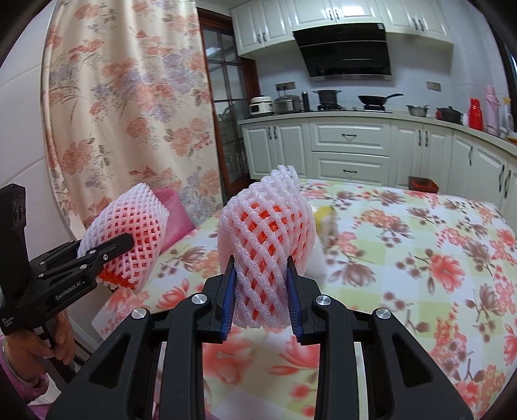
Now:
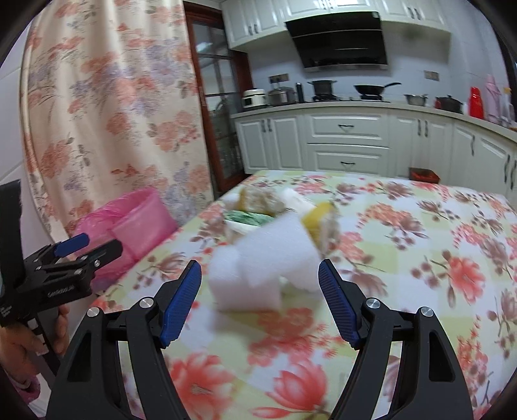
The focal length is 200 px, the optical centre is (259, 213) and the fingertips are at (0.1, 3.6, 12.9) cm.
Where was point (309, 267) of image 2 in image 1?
[311, 257]
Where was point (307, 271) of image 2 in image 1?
[310, 260]
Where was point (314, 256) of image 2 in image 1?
[316, 248]
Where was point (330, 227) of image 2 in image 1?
[329, 226]
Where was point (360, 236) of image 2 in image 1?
[355, 235]
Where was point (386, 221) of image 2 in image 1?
[378, 224]
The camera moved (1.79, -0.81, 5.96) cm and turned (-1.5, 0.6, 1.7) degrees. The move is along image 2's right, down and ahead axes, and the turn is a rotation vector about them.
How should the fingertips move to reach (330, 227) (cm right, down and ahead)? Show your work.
Match in image 1: (329, 226)
Lens distortion: small
With the camera's turn undone = (329, 226) rotated by (1.5, -0.6, -1.7) degrees = (327, 219)
Shift in y = 219 - 227 = -8 px, too small to triangulate
Depth ≈ 24.3 cm
Right of the camera ≈ 9.0 cm
Down from the camera ≈ 1.7 cm
From the fingertips = (right, down, depth) - fingertips = (9.0, 1.7, 24.3) - (0.1, 3.6, 12.9) = (8.9, -1.9, 11.4) cm
Would closing now pinch that exact spot? no
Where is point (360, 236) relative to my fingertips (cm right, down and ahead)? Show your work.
Match in image 1: (355, 235)
Lens distortion: too large to triangulate
Depth ≈ 26.8 cm
Right of the camera ≈ 15.0 cm
Down from the camera ≈ 3.3 cm
From the fingertips = (right, down, depth) - fingertips = (15.0, 3.3, 26.8) - (0.1, 3.6, 12.9) = (14.9, -0.3, 13.9) cm
Would closing now pinch that exact spot? no
